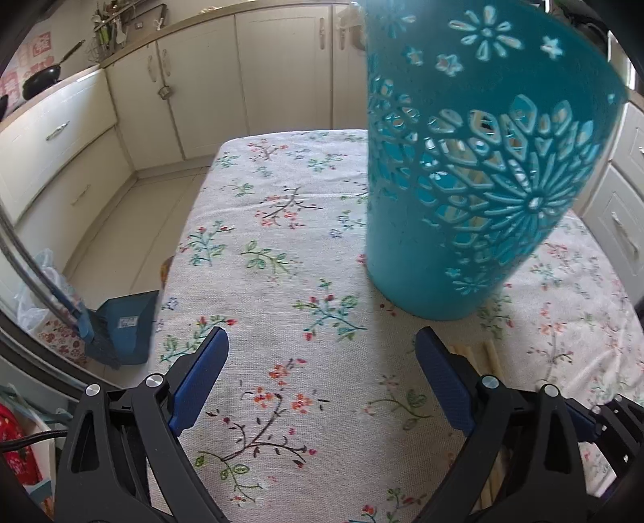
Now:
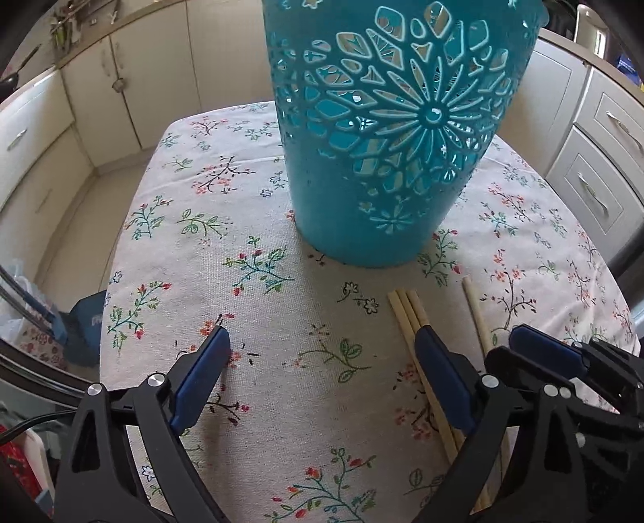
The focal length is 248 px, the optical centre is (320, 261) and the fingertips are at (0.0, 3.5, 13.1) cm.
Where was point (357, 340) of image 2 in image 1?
[422, 391]
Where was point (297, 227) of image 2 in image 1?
[369, 274]
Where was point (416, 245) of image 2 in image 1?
[479, 301]
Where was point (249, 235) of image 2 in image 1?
[320, 277]
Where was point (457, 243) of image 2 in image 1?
[511, 297]
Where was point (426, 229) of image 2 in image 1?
[494, 289]
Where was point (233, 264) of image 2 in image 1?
[305, 307]
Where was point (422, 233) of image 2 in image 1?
[490, 292]
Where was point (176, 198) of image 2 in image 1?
[239, 226]
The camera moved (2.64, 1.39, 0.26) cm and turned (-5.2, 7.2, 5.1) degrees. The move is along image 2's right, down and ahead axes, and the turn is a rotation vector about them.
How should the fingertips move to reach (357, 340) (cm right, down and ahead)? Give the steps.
In image 1: (422, 391)
Lens distortion: too large to triangulate
Depth by eye ≈ 12.0 cm
Right of the camera ≈ 1.9 cm
Down from the camera ≈ 4.0 cm
From the fingertips = (right, down, depth) - fingertips = (1.9, 4.0, 12.0) - (0.0, 3.5, 13.1) = (1.9, 0.5, -1.1) cm
Between the fingers? yes
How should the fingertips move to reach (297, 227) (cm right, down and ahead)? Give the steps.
In image 1: (369, 274)
Lens distortion: small
With the camera's turn undone = (369, 274) rotated by (5.2, -7.2, -5.1) degrees = (337, 248)
Disparity in x = 337 - 297 = 40 px
Pixels from centre = 337 - 320 = 17 px
Depth = (focal length * move right - pixels from centre * move ahead) / disparity = (248 * 2.64 - 17 * 0.26) / 40 = (654.72 - 4.42) / 40 = 650.3 / 40 = 16.3 cm
Right of the camera = (x - centre x) * depth / focal length = (297 - 320) * 16.3 / 248 = -1.5 cm
Down from the camera = (y - centre y) * depth / focal length = (227 - 261) * 16.3 / 248 = -2.2 cm
From the fingertips = (right, down, depth) - fingertips = (-1.5, -2.2, 16.3) - (0.0, 3.5, 13.1) = (-1.5, -5.7, 3.2) cm
Between the fingers? no
